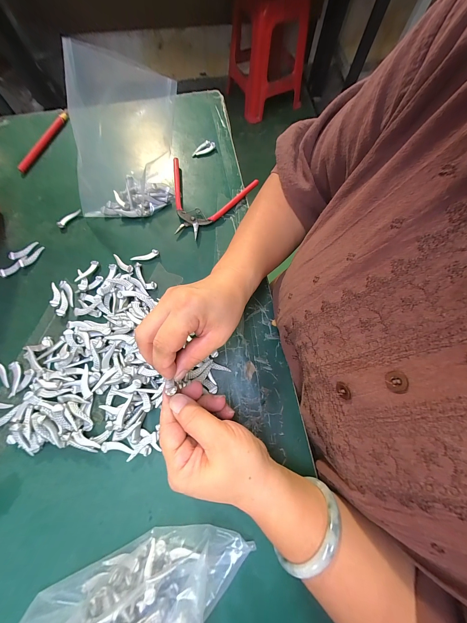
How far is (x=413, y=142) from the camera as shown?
145 millimetres

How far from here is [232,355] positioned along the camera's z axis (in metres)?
0.280

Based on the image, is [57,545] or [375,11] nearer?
[57,545]

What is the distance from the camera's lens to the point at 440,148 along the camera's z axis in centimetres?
13.6

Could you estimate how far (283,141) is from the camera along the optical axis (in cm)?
27.1

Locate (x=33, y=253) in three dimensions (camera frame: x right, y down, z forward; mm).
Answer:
(-280, -81, 320)

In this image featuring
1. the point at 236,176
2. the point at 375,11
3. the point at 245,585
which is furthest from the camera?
the point at 375,11

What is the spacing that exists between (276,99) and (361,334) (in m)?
1.874

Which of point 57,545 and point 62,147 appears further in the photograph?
point 62,147

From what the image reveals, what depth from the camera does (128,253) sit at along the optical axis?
1.076ft

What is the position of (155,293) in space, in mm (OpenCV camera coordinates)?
(-104, -24, 307)

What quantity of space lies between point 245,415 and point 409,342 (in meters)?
0.178

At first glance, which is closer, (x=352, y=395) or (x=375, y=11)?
(x=352, y=395)

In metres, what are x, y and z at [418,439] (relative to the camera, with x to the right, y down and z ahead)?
(0.112, 0.078, 0.139)

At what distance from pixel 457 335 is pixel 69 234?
444 mm

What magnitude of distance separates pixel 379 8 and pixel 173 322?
197.6 centimetres

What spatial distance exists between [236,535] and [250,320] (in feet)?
0.718

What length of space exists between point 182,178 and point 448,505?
0.452 meters

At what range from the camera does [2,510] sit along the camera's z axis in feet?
0.779

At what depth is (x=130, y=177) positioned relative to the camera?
1.140 ft

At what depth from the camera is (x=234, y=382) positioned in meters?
0.272

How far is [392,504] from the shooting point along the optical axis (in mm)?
153

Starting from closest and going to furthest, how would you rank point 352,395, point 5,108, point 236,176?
point 352,395 < point 236,176 < point 5,108
